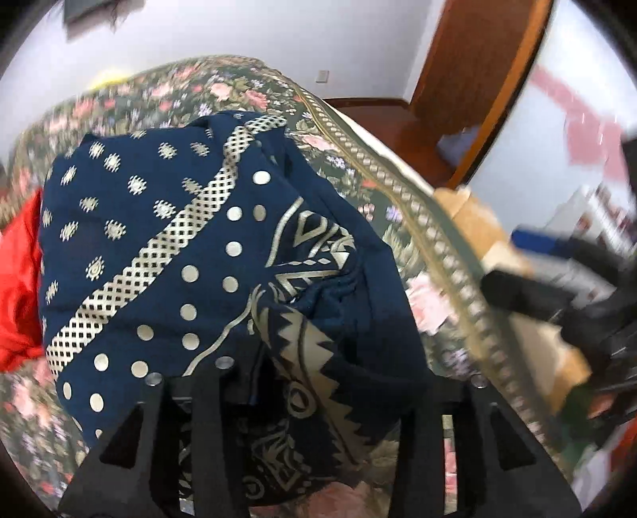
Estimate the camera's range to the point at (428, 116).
155.6 cm
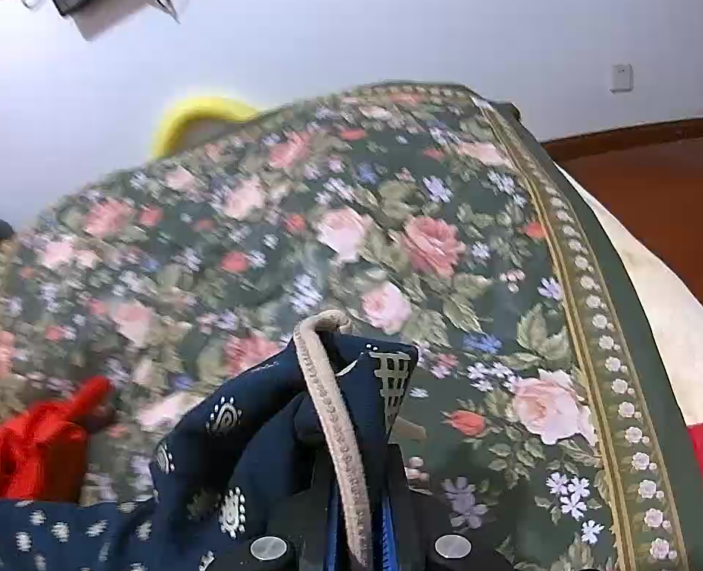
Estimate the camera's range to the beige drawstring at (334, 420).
8.9 cm
